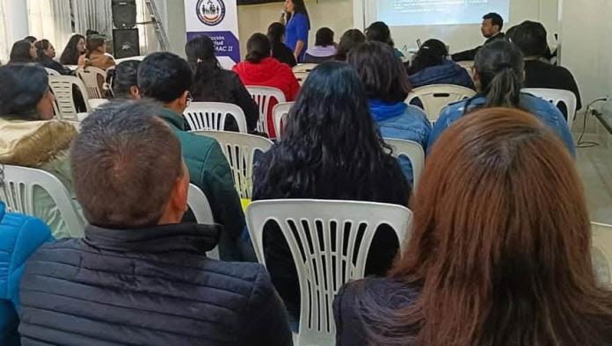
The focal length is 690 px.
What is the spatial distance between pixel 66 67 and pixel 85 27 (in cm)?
182

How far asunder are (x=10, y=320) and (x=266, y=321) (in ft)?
2.01

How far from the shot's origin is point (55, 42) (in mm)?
8414

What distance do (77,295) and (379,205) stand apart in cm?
77

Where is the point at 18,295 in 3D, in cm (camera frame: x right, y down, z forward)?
(-57, 24, 137)

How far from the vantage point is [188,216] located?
6.73ft

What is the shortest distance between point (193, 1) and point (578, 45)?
4.24 meters

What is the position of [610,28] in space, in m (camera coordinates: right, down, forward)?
(2.46, -1.17, 5.55)

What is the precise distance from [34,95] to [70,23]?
268 inches

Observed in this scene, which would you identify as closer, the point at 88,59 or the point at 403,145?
the point at 403,145

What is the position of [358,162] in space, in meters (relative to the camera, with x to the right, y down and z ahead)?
(0.15, -0.03, 1.99)

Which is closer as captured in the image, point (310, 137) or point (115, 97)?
point (310, 137)

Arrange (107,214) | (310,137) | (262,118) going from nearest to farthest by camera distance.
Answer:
(107,214), (310,137), (262,118)

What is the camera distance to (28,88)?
2.22 metres

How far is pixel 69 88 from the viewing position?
17.7 feet

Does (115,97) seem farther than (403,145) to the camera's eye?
Yes

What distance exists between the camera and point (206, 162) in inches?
85.7

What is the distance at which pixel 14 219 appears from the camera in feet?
4.73

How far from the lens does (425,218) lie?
1.00 metres

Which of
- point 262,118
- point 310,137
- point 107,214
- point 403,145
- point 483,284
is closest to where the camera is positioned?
point 483,284

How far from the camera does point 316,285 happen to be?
187 cm

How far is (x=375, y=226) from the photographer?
1.74 meters

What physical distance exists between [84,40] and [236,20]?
1680 millimetres
